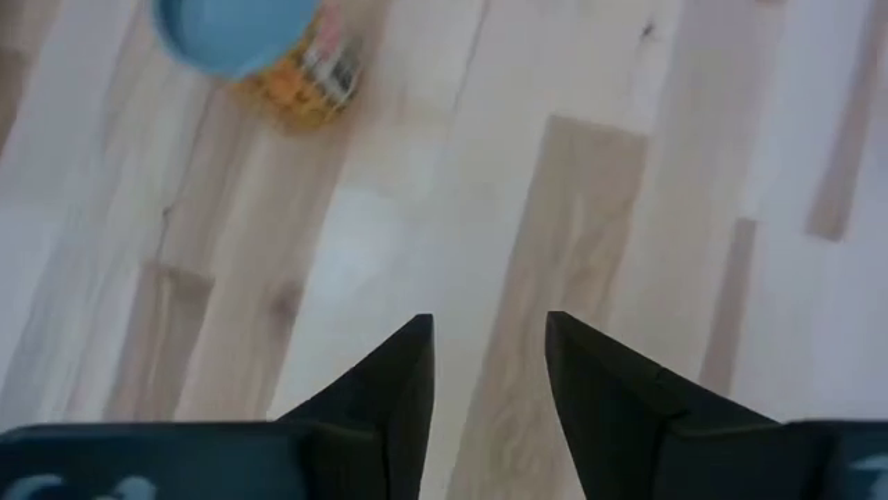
I need the distance from the fingertips to the can seen at (x=279, y=46). (in centimetres) Answer: 12.7
